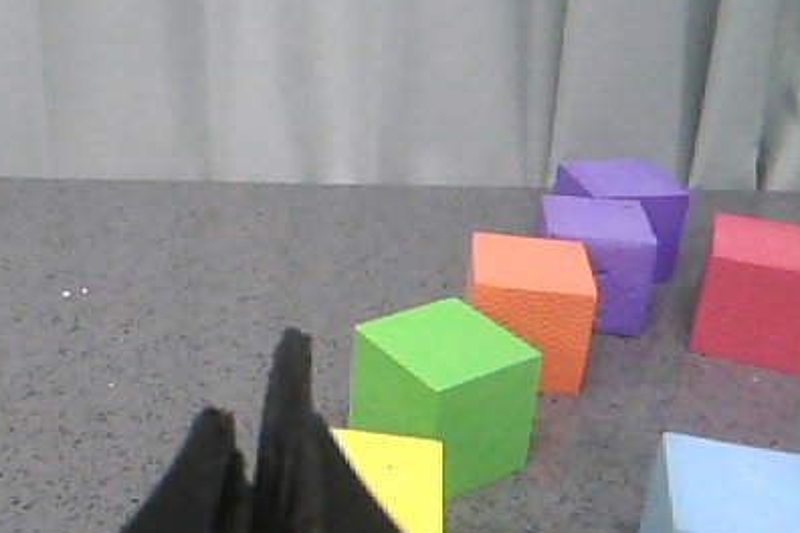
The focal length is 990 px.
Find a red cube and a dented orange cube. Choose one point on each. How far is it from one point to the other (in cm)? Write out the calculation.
Red cube: at (768, 273), depth ≈ 52.4 cm
Dented orange cube: at (532, 283), depth ≈ 49.8 cm
Difference across the image ≈ 13.0 cm
Depth difference = 52.4 - 49.8 = 2.6 cm
Distance = sqrt(difference across the image^2 + depth difference^2) = sqrt(13.0^2 + 2.6^2) = 13.3 cm
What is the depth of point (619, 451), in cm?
47.8
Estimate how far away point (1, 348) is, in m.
0.55
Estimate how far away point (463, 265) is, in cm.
64.9
